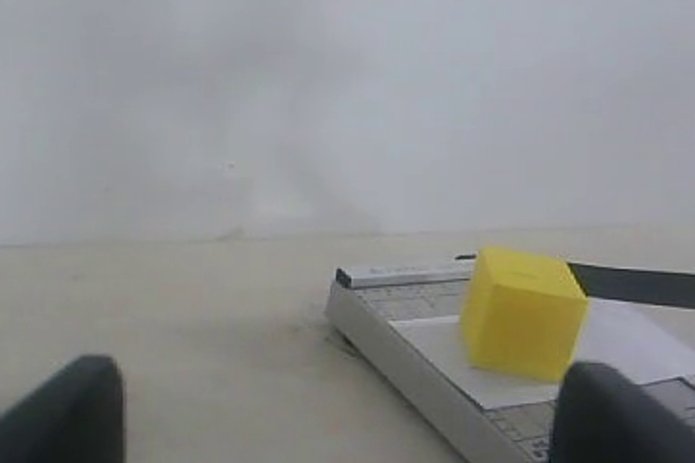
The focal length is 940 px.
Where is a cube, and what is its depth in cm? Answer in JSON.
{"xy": [525, 308], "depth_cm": 57.9}
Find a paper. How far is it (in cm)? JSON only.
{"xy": [619, 337], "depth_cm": 68.4}
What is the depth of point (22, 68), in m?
0.653
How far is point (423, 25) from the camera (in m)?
0.789
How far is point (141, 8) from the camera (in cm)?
67.4
